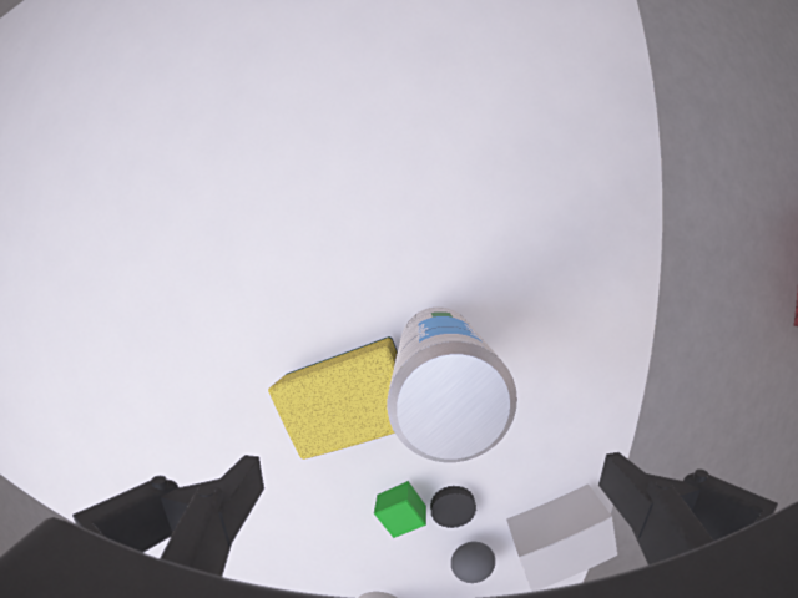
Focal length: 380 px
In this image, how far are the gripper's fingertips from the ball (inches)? Something like 9.1 inches.
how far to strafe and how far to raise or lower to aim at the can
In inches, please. Just 0.3 inches right and 0.6 inches up.
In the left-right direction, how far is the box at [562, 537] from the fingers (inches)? Roughly 4.4 inches right.
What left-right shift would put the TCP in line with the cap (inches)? Just about 1.2 inches right.
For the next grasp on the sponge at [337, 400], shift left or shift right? From what I can see, left.
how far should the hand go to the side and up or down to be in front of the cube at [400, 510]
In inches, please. 0.5 inches left and 4.9 inches down should do it.
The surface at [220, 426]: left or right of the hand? Left, I think.
